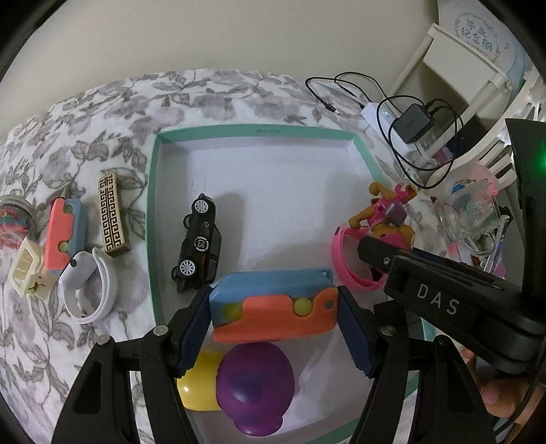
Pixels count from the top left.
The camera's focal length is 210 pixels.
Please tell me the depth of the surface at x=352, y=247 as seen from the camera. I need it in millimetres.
197 mm
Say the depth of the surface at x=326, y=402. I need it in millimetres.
134 mm
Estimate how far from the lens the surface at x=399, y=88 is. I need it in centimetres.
37 cm
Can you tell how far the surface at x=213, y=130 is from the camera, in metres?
0.18 m
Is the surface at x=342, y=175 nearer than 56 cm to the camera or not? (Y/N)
Y
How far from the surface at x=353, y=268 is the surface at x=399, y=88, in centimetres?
52 cm
